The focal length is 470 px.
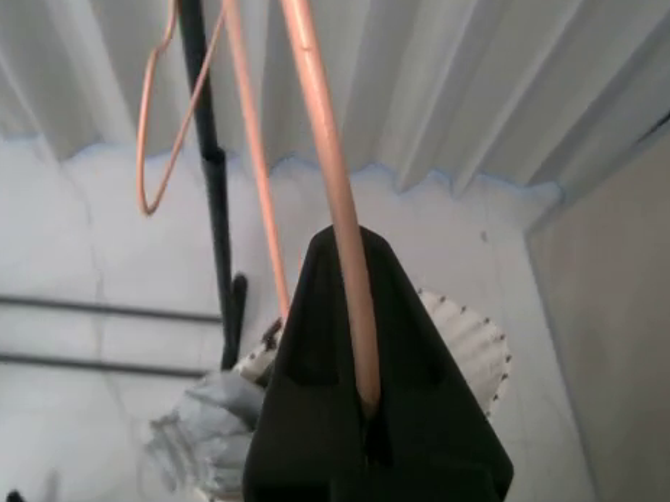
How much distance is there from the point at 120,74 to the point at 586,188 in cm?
126.5

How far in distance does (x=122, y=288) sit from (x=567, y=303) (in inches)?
47.21

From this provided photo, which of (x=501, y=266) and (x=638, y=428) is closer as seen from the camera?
(x=638, y=428)

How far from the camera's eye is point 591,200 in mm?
1264

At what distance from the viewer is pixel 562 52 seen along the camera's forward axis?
1.07 meters

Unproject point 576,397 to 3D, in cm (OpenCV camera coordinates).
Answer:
(63.0, 38.2, 123.8)

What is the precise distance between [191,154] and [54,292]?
1.843ft

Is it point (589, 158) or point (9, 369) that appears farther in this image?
point (589, 158)

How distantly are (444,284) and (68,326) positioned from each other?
39.97 inches

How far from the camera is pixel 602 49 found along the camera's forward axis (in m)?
1.09

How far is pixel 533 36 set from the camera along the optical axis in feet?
3.38

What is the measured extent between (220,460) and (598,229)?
3.605 ft

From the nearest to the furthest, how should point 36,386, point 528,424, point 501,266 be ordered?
point 36,386, point 528,424, point 501,266

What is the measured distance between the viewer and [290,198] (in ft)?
4.63

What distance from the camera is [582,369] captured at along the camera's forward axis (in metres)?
1.23

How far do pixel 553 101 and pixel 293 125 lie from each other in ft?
2.26

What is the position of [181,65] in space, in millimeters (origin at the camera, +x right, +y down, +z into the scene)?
(-374, -451, 1107)

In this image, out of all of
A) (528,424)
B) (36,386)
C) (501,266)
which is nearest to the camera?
(36,386)

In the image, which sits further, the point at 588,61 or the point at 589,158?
the point at 589,158

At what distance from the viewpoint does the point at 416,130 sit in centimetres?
127.6

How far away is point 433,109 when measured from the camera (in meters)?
1.18

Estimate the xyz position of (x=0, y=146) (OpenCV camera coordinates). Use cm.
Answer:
(-99.9, -31.2, 131.4)

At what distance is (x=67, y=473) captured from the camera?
3.159ft
